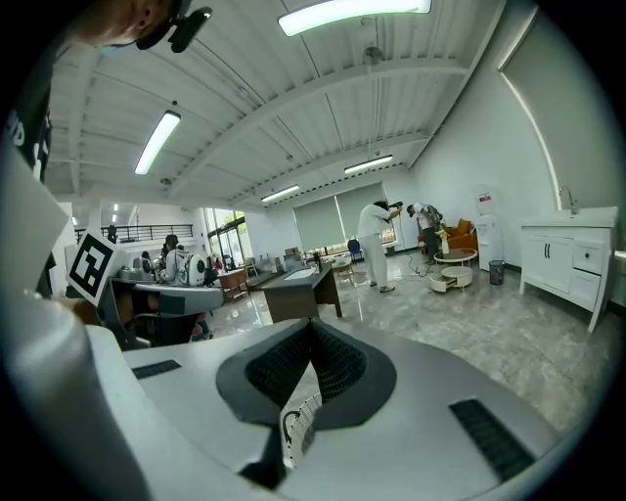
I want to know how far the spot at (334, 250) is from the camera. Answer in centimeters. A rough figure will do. 510 centimeters
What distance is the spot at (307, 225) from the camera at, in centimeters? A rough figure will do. 520 centimeters
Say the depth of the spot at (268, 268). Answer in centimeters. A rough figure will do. 537 centimeters
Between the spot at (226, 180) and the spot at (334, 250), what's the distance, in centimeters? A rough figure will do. 381 centimeters
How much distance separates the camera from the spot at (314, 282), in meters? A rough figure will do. 1.17 meters
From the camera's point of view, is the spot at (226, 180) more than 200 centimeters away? Yes
